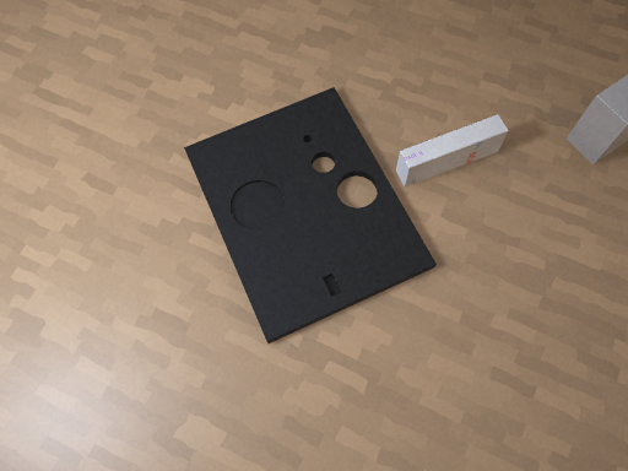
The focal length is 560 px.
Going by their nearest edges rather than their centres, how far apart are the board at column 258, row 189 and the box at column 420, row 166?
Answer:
0.014 meters
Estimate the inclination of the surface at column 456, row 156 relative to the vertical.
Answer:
1 degree
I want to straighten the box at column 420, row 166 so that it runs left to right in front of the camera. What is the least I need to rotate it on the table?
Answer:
22 degrees
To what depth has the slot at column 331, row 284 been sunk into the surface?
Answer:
0.006 meters
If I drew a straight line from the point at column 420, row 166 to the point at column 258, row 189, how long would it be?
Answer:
0.158 meters
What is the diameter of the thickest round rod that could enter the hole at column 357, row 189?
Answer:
0.040 meters
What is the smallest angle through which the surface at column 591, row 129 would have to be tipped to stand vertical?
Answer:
0 degrees
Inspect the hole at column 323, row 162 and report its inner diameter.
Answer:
0.024 meters
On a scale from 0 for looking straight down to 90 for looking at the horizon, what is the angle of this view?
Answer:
22 degrees
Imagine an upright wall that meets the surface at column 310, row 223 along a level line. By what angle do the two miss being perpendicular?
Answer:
0 degrees
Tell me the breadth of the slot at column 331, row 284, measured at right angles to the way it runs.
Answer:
0.010 meters
